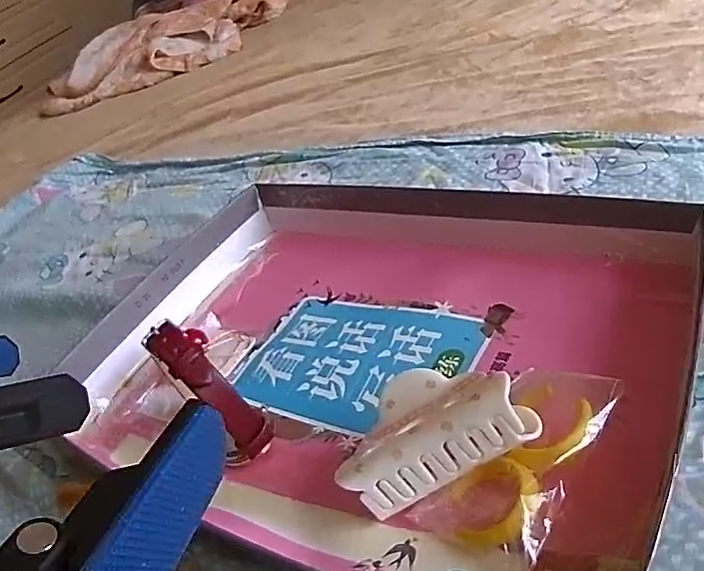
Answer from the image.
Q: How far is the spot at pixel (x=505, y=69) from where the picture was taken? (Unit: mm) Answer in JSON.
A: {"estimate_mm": 573}
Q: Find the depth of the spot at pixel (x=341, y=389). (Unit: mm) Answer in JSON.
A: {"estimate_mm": 295}
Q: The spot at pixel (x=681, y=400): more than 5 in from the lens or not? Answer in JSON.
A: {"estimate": true}
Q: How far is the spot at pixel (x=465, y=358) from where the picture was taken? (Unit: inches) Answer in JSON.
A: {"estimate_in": 11.2}
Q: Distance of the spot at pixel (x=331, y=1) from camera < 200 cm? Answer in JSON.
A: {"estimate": true}
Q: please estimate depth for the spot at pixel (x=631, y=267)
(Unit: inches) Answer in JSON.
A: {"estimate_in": 11.9}
